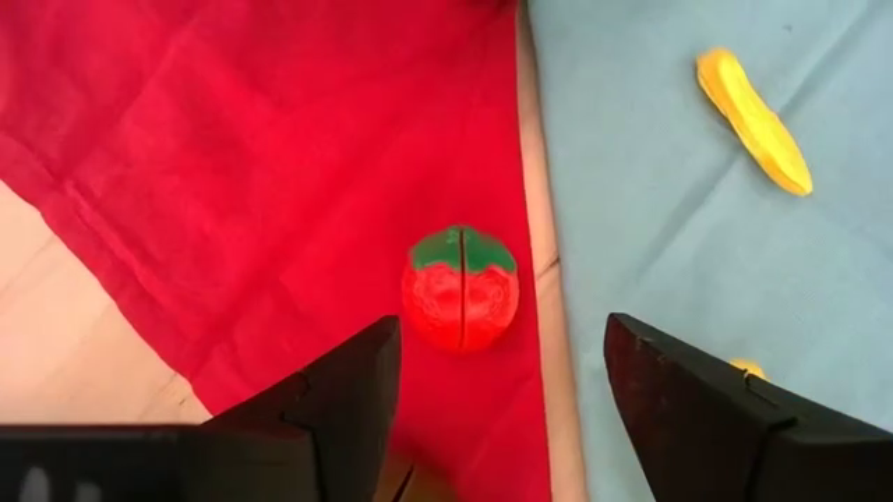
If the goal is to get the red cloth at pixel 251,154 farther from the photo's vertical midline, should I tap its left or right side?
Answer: right
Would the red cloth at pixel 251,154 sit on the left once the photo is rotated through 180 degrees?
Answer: no
